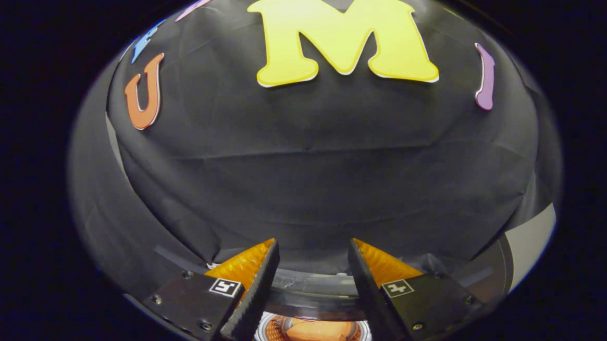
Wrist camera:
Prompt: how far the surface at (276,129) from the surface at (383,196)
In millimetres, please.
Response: 334

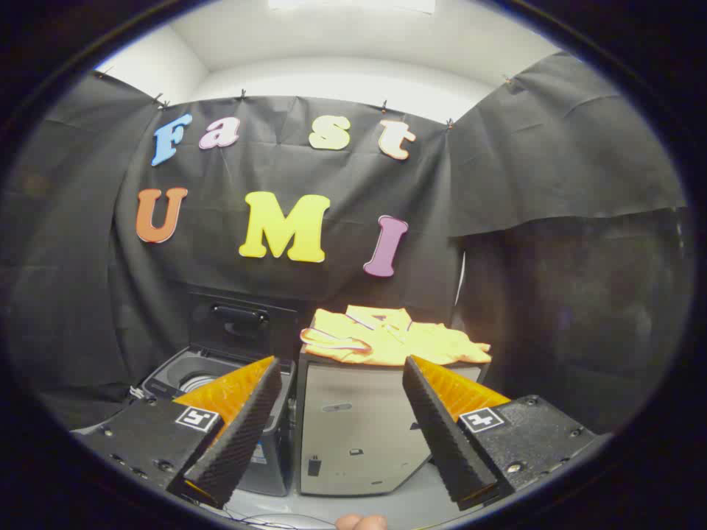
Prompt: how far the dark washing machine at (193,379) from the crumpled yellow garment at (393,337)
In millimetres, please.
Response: 642

